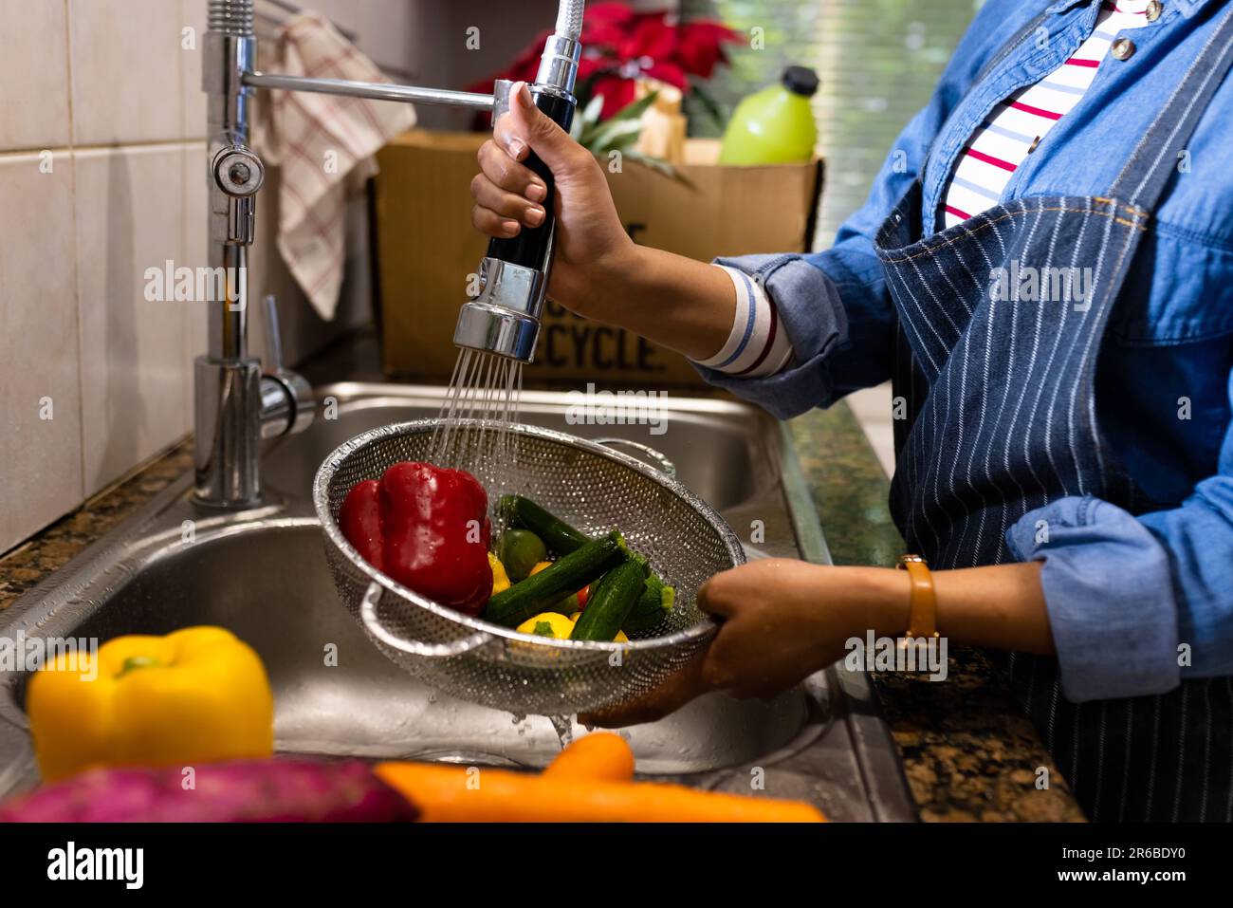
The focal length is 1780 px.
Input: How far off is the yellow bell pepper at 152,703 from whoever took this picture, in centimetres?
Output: 74.4
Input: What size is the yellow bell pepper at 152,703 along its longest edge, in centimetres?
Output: 10.0
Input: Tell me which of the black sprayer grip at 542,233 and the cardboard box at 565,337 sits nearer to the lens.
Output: black sprayer grip
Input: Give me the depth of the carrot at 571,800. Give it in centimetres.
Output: 75.2
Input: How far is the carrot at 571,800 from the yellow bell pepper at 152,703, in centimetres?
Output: 18.0
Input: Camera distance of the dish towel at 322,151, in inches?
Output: 58.0
